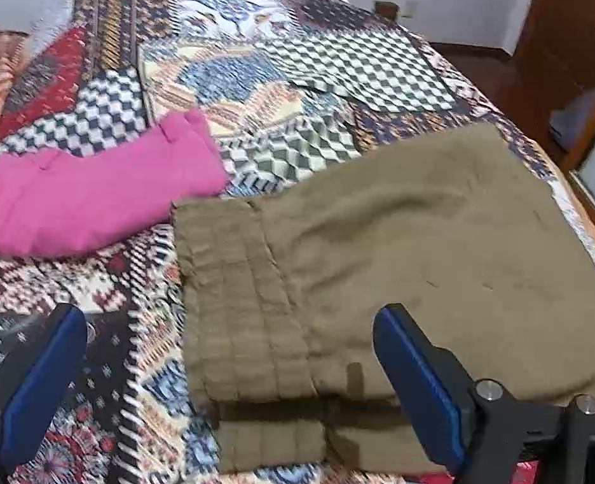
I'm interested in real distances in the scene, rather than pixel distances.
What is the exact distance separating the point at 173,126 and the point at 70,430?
0.313 m

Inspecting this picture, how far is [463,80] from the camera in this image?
20.99 inches

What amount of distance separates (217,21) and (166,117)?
262 mm

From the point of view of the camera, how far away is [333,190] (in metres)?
0.306

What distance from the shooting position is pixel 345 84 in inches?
19.06

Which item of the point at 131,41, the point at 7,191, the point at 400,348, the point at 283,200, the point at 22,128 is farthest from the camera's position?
the point at 131,41

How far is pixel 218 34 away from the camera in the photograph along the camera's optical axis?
0.534 meters

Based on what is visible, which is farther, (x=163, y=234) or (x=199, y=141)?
(x=199, y=141)

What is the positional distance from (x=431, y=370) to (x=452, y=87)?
0.557 metres

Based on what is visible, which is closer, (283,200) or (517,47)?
(283,200)

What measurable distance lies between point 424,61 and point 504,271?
1.384ft

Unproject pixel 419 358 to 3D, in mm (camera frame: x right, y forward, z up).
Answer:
(30, 88, -28)

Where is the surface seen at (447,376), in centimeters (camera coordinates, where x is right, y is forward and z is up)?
(3.5, 8.0, -3.0)

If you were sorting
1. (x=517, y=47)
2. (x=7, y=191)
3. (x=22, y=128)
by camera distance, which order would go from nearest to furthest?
1. (x=7, y=191)
2. (x=22, y=128)
3. (x=517, y=47)

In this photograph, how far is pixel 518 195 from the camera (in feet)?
1.232

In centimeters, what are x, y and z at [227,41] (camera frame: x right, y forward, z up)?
(-9.8, 53.2, 30.3)

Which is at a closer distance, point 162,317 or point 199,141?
point 162,317

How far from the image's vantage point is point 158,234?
0.965 feet

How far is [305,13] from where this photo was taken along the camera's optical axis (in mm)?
602

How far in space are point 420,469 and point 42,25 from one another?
2.696ft

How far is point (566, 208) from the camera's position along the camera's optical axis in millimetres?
405

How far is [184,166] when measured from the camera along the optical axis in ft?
1.127
